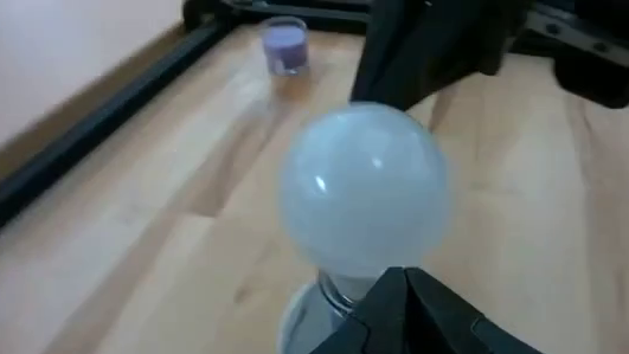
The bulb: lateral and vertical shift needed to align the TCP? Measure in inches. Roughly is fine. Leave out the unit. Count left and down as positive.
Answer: +0, -1
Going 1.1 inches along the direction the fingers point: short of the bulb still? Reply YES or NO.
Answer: NO
